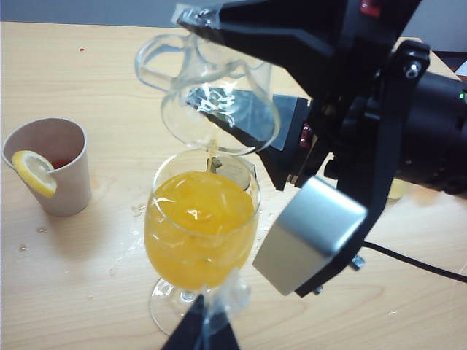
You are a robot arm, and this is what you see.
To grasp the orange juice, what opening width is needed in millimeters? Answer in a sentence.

My estimate is 70 mm.

